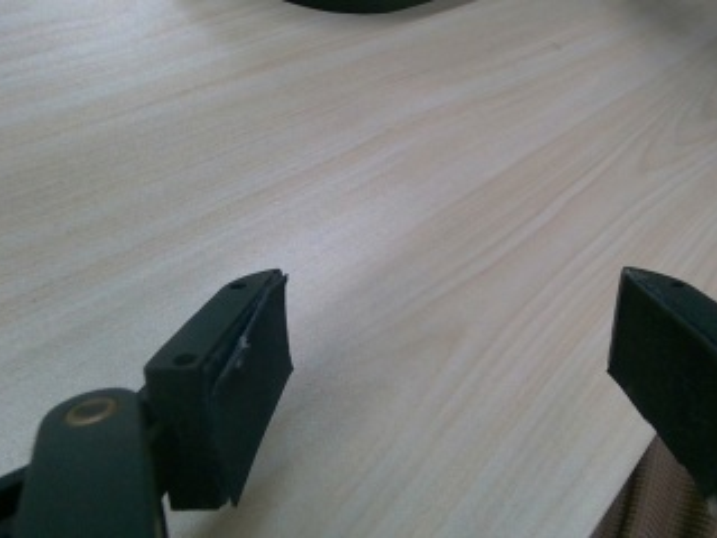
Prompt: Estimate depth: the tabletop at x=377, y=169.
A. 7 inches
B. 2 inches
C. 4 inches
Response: A. 7 inches

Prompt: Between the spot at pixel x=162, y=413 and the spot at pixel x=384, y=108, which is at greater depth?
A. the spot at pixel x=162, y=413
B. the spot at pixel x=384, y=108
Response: B. the spot at pixel x=384, y=108

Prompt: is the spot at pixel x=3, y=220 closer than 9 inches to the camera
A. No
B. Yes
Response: B. Yes

